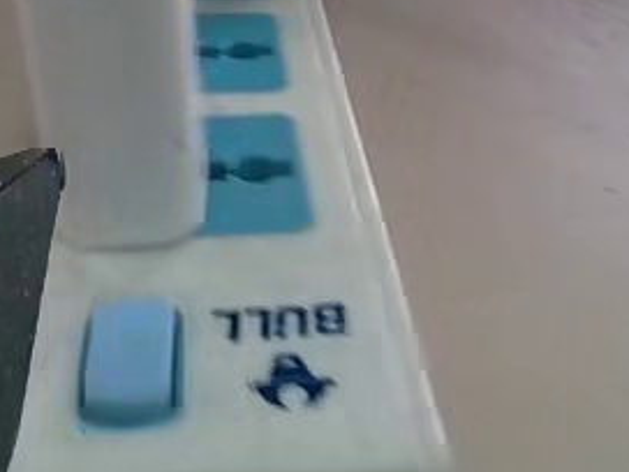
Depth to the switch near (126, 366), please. 117 mm
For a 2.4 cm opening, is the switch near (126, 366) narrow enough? Yes
